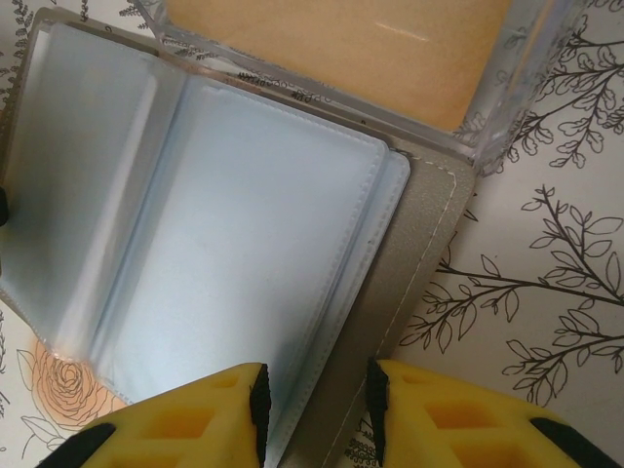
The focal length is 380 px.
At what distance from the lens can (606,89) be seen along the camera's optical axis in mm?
79

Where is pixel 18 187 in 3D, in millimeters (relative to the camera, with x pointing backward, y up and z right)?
(-130, 16, -103)

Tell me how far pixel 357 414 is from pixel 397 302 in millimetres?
31

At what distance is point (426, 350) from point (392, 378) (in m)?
0.02

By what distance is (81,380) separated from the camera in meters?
0.13

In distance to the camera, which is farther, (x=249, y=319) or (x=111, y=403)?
(x=111, y=403)

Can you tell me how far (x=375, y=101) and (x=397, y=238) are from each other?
32 mm

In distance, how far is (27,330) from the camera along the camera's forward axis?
14.0 centimetres

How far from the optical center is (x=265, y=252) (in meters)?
0.10

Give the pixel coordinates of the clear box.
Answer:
[508, 106]

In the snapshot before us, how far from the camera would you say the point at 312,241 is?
3.61 inches

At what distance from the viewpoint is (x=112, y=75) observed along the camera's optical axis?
0.11 metres

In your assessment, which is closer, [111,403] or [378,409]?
[378,409]

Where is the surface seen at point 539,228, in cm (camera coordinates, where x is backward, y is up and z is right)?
(-8.3, 0.1, 4.9)

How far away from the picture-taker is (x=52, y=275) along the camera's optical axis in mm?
121

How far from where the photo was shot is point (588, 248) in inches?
3.14

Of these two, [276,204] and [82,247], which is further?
[82,247]

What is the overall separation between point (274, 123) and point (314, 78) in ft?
0.05
